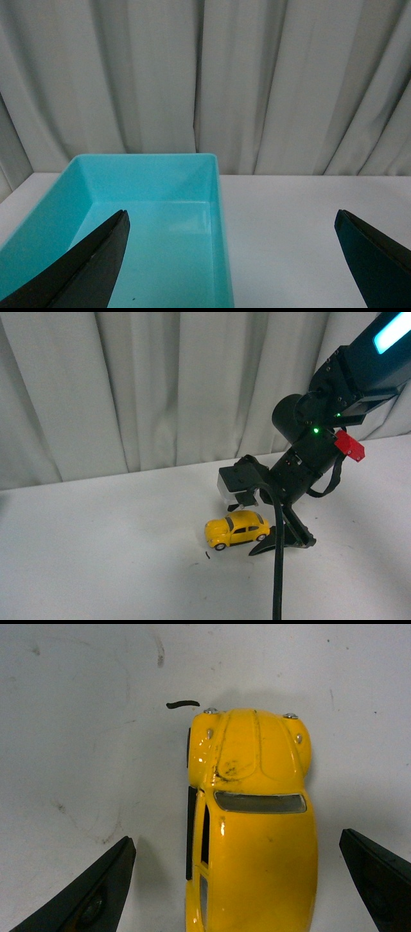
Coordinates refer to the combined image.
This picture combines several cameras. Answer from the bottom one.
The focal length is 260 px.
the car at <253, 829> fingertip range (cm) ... 2.3
